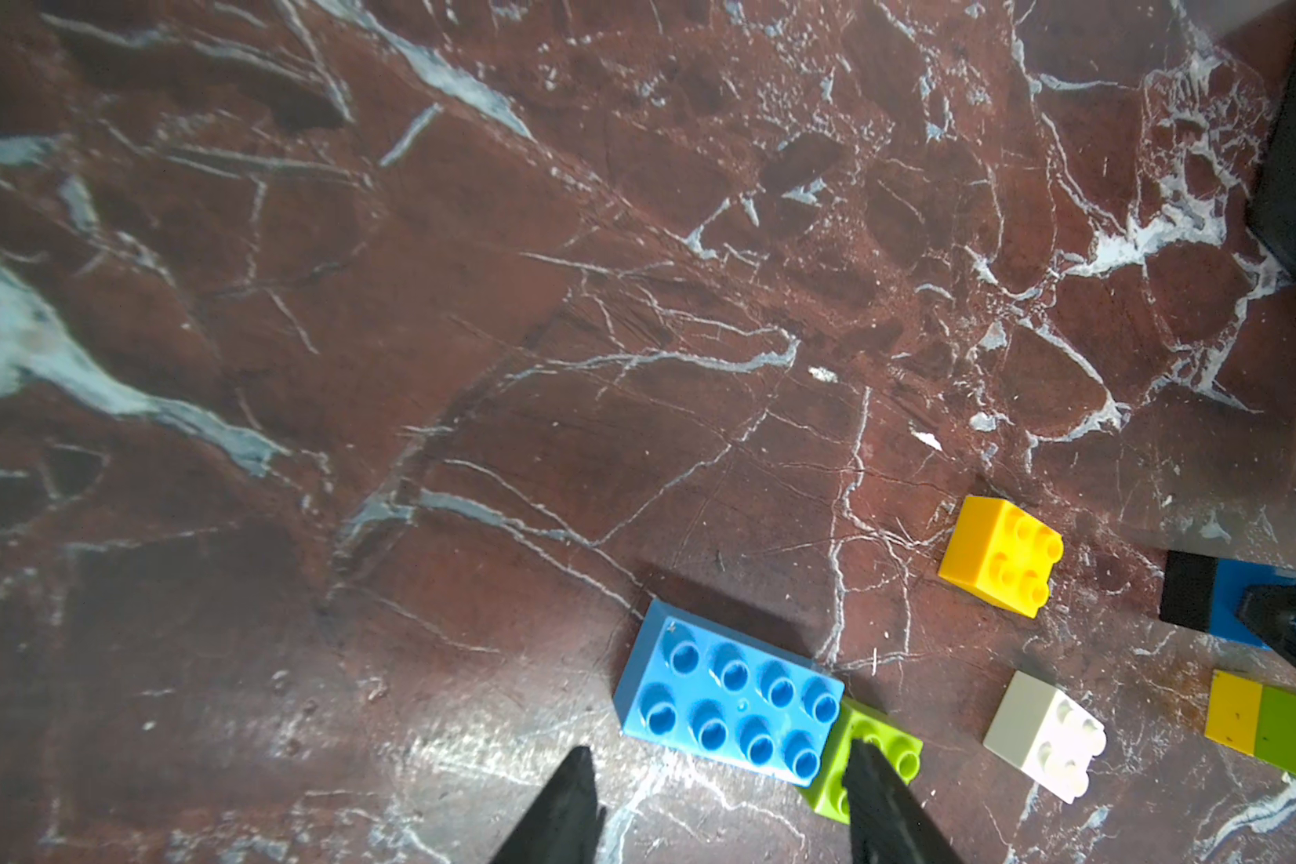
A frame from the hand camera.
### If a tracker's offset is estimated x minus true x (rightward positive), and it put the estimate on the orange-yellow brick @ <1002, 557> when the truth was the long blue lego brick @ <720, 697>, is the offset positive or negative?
positive

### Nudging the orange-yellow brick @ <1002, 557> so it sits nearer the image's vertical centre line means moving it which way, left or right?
left

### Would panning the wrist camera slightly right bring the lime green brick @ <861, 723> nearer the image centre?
yes

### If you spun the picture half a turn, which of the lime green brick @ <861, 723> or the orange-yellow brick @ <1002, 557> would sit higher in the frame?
the lime green brick

